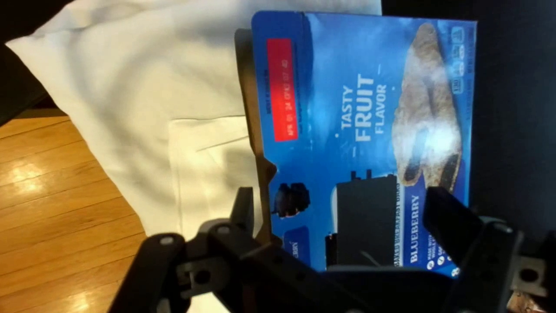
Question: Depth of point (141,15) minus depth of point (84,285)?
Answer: Something like -82.7cm.

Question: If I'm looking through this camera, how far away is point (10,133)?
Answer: Approximately 91.7cm.

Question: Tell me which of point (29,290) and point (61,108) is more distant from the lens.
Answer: Probably point (29,290).

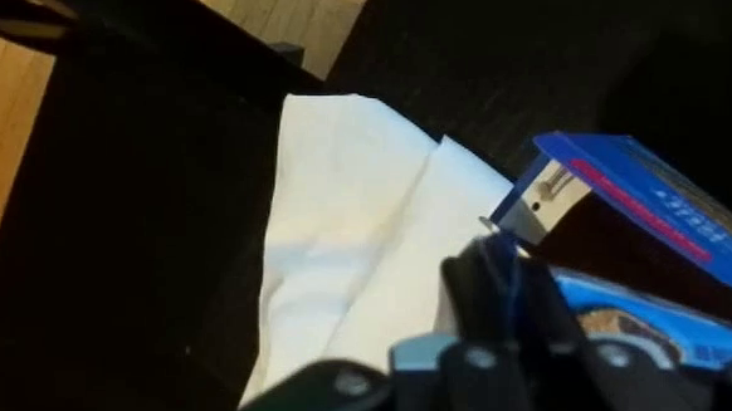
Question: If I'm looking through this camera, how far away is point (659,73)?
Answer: Approximately 43.3cm.

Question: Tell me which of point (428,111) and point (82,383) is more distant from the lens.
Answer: Probably point (82,383).

